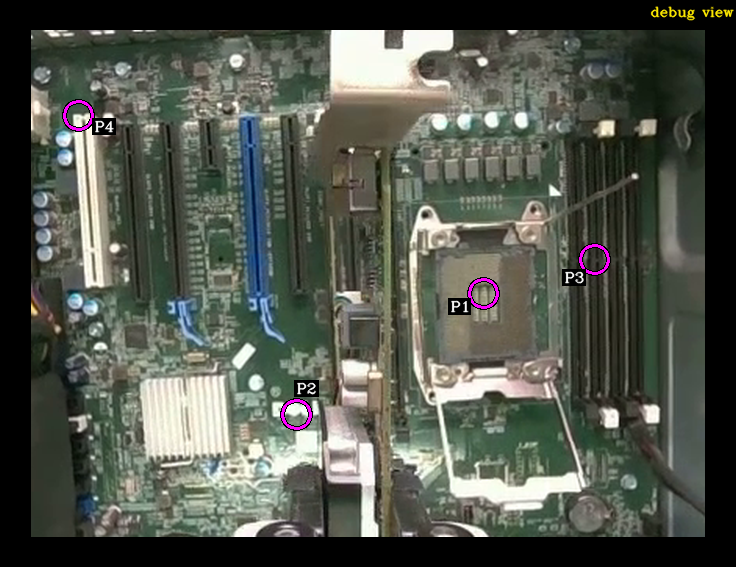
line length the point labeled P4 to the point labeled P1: 221 mm
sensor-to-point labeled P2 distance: 320 mm
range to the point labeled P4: 291 mm
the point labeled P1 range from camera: 324 mm
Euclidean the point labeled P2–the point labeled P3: 173 mm
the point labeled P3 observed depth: 324 mm
